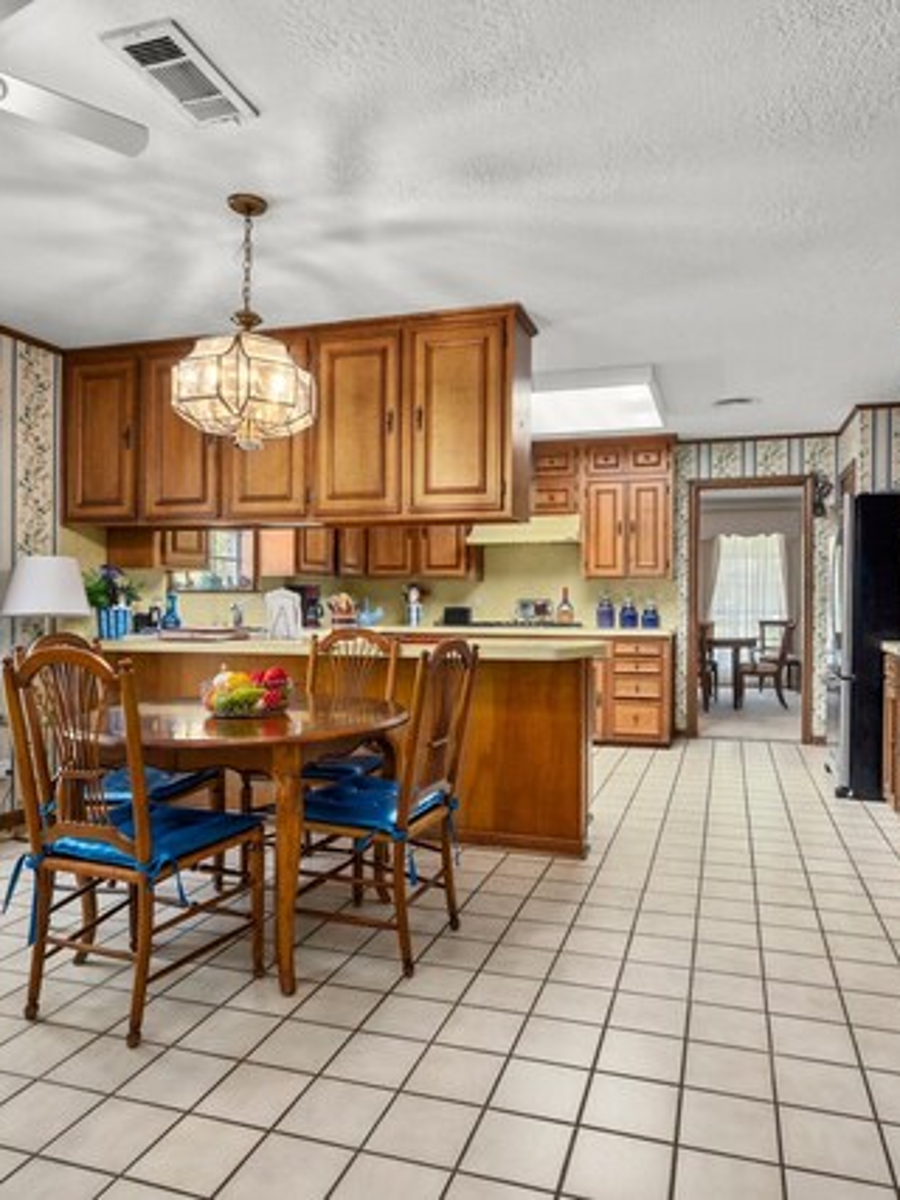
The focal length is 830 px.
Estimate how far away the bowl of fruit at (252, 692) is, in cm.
264.5
